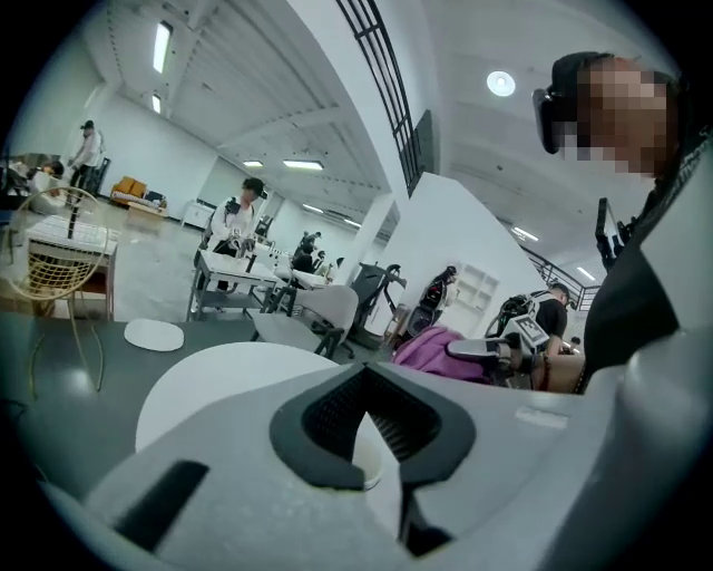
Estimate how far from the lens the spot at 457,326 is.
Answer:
325.3cm
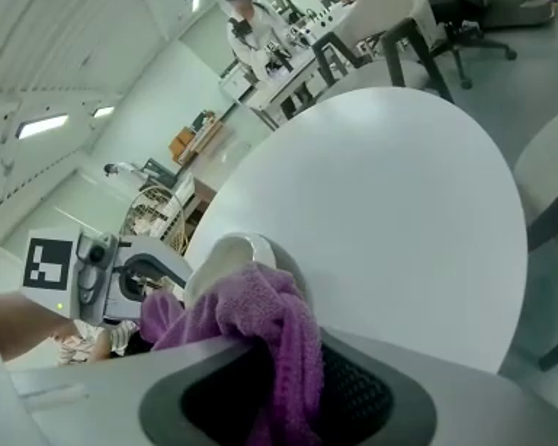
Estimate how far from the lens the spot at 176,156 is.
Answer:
516.6cm
